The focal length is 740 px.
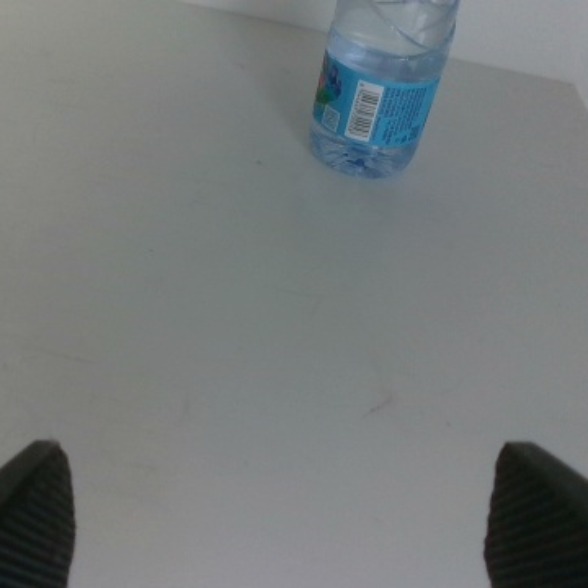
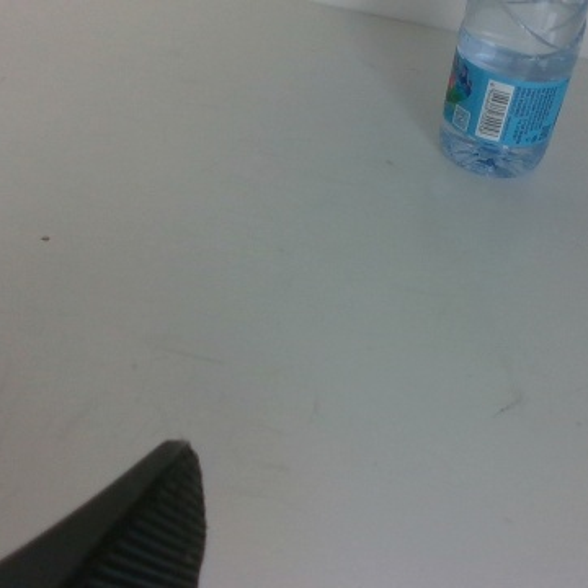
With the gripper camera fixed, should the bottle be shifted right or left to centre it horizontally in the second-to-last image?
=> Left
